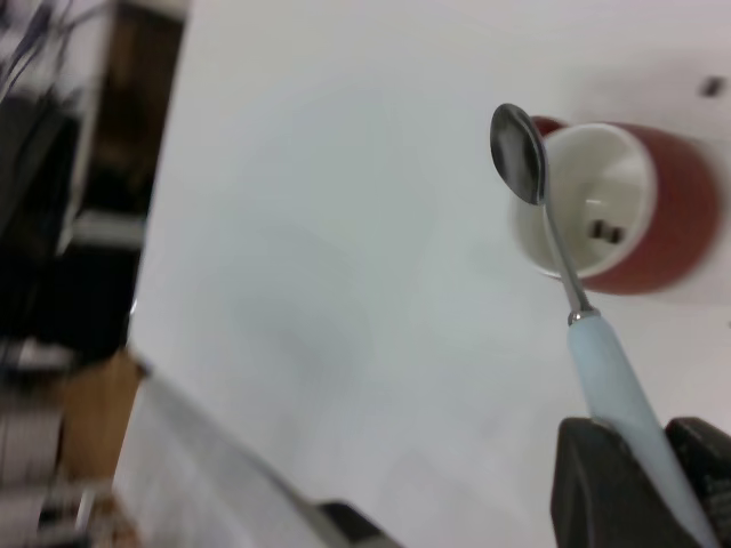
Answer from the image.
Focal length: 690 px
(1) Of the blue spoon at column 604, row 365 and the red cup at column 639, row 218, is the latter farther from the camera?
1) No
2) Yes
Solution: 2) Yes
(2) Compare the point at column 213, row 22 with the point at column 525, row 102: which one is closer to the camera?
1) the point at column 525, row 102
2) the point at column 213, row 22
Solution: 1) the point at column 525, row 102
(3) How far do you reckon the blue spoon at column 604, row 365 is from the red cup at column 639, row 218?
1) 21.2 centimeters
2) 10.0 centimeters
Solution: 1) 21.2 centimeters
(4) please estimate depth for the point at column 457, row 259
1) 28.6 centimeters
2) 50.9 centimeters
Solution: 2) 50.9 centimeters
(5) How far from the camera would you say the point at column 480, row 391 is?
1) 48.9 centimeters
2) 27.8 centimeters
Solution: 1) 48.9 centimeters
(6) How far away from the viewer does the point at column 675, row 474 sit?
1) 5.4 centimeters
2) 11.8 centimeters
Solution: 2) 11.8 centimeters
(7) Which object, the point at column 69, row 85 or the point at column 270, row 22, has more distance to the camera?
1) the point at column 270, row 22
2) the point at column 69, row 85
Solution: 2) the point at column 69, row 85
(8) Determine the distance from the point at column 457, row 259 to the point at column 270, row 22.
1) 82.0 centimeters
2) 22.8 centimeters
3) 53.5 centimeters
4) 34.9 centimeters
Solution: 4) 34.9 centimeters
